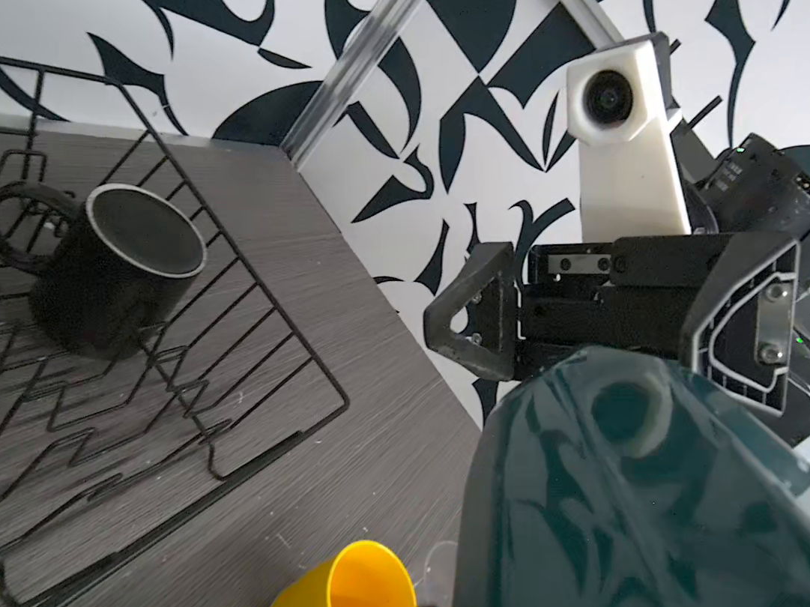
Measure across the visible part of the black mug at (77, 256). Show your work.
Physical size ≈ 11.1 cm
Opposite edges: (30, 306), (143, 190)
Size in pixels = sqrt((143 - 30)^2 + (306 - 190)^2) = 162 px
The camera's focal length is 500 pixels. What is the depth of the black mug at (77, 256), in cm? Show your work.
Depth = focal length * physical size / size in pixels = 500 * 11.1 / 162 = 34.3 cm
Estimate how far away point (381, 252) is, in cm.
87.8
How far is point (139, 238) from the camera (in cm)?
35.4
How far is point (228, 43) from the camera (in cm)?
62.4
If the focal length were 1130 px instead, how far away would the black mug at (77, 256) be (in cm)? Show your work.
Depth = focal length * physical size / size in pixels = 1130 * 11.1 / 162 = 77.4 cm
